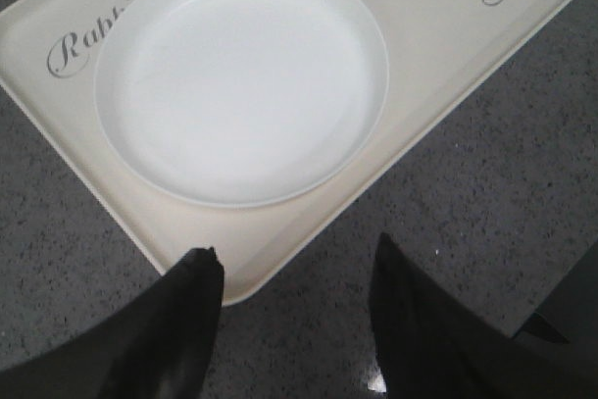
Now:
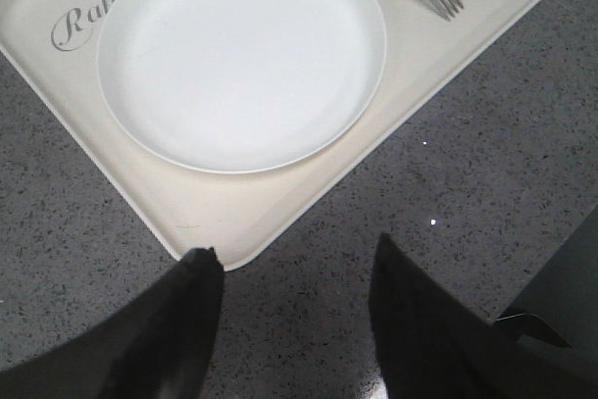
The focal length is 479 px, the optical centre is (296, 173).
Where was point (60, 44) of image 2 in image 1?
[56, 70]
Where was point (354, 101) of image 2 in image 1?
[356, 128]
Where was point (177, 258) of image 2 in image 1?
hidden
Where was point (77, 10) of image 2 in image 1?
[73, 34]
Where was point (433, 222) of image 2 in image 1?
[437, 251]
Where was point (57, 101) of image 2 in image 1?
[56, 128]
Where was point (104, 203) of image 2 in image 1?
[104, 234]
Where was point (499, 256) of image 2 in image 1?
[504, 288]
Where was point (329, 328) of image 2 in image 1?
[333, 364]
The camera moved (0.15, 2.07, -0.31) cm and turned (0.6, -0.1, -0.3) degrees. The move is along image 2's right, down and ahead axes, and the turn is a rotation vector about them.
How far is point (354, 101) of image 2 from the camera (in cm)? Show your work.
Match in image 1: (356, 128)
Lens distortion: small
Without the rotation = (356, 128) rotated by (-0.6, 0.1, 0.3) degrees = (357, 133)
Shift in y = 133 − 101 = 32 px
Pixels from centre = 133 − 173 = -40 px
Depth = (focal length × move down − pixels from centre × move ahead) / shift = (479 × 2.07 − (-40) × (-0.31)) / 32 = (991.53 − 12.4) / 32 = 979.13 / 32 = 30.6 cm
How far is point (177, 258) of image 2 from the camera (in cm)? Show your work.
Match in image 1: hidden, so can't triangulate
Estimated depth ≈ 26.5 cm
